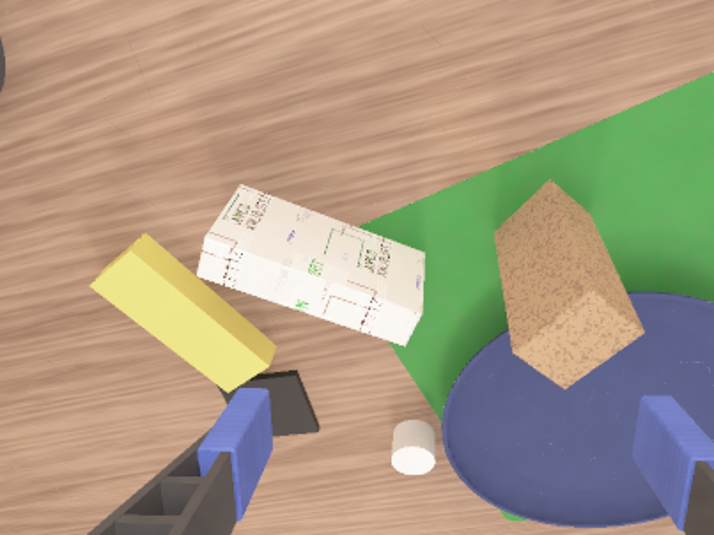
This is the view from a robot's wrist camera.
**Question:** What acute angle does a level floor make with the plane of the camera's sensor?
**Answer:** Approximately 33 degrees.

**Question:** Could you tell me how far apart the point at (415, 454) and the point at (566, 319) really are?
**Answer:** Approximately 210 mm.

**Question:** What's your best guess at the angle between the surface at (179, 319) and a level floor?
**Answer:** Approximately 0 degrees.

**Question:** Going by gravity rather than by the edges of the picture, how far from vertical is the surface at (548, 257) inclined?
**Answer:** Approximately 0 degrees.

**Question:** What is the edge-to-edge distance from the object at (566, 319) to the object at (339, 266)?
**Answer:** Approximately 41 mm.

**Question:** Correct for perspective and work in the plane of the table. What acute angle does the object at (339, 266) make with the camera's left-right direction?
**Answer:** Approximately 19 degrees.

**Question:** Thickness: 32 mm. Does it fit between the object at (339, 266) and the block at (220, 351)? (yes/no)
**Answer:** Yes.

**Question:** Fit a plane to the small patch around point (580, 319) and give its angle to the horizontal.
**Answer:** Approximately 0 degrees.

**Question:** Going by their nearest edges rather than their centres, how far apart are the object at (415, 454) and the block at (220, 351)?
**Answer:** Approximately 109 mm.

